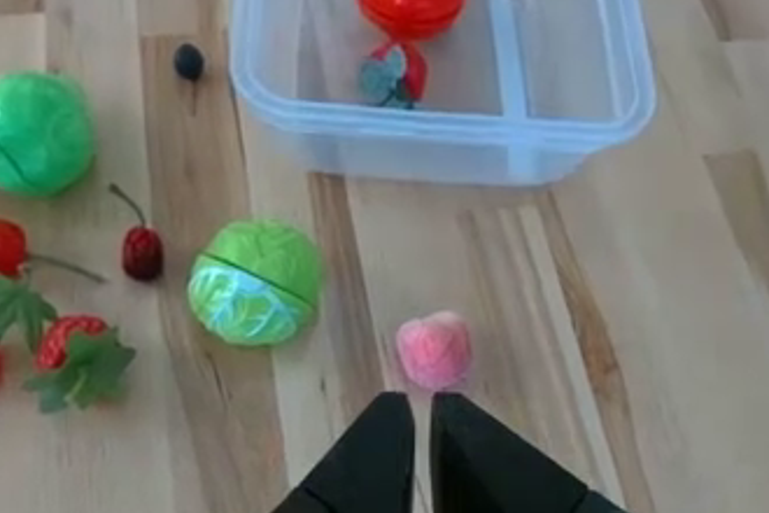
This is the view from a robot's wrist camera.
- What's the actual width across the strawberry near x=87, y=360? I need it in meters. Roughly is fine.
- ~0.03 meters
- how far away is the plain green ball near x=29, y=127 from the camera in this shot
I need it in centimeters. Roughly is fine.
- ~30 centimeters
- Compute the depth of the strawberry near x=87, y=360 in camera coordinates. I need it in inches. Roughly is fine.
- ~11 inches
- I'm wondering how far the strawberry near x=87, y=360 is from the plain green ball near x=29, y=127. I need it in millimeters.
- ~98 millimeters
